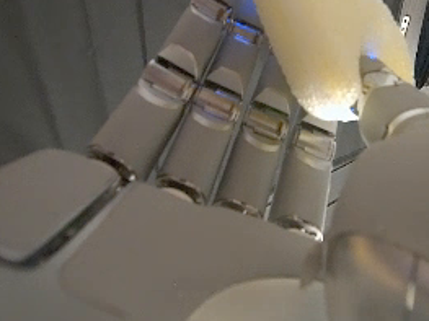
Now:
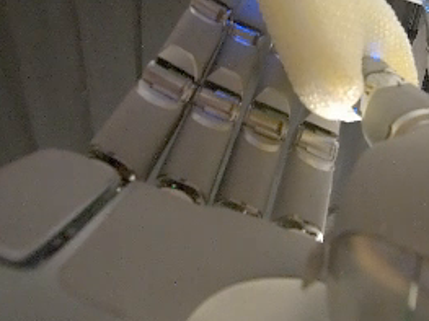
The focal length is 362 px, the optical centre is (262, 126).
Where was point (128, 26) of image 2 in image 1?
out of view
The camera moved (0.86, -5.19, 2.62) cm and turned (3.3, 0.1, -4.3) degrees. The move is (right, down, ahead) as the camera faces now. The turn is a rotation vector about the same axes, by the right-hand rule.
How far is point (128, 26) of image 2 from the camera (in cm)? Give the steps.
In image 1: out of view, so can't triangulate
Estimated depth ≈ 58.5 cm
